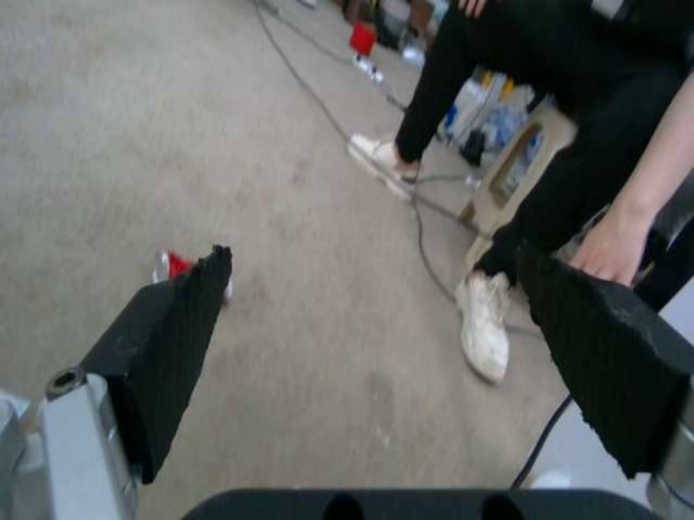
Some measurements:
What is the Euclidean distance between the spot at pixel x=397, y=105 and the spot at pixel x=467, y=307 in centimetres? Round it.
Around 158 centimeters.

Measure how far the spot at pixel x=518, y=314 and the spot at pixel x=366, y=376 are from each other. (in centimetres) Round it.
Around 72 centimeters.

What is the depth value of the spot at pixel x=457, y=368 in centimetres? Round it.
Around 83 centimeters.

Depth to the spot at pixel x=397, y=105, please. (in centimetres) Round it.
Around 227 centimeters.

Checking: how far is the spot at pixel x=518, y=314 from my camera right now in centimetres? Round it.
Around 116 centimeters.

